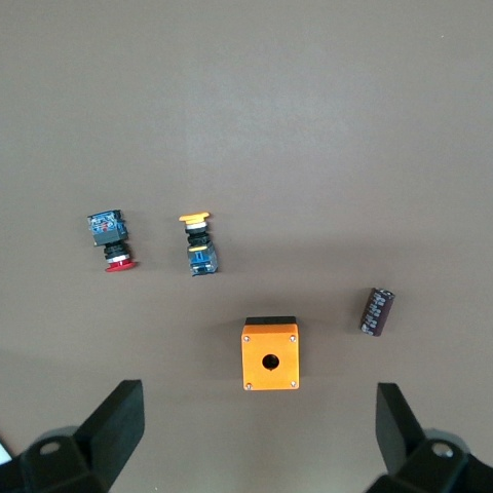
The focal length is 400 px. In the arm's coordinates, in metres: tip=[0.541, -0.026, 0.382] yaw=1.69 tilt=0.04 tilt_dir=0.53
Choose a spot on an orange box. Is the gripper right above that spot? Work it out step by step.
Orange box: at (270, 338)
Where the gripper would land: (275, 250)
Gap right in the picture ≈ -0.007 m
Gap up in the picture ≈ -0.105 m
Picture right, in the arm's axes = (cos(yaw), sin(yaw)) = (cos(1.69), sin(1.69)) = (-0.119, 0.993)
Picture up, in the arm's axes = (-sin(yaw), cos(yaw)) = (-0.993, -0.119)
Move = gap right × picture right + gap up × picture up = -0.007 × (-0.119, 0.993) + (-0.105) × (-0.993, -0.119) = (0.105, 0.006) m
Target = tip + move = (0.541, -0.026) + (0.105, 0.006) = (0.646, -0.020) m
Length of the move = √(0.105² + 0.006²) = 0.105 m
Lined up (within 0.02 m)? 0.105 ≥ 0.02, so no
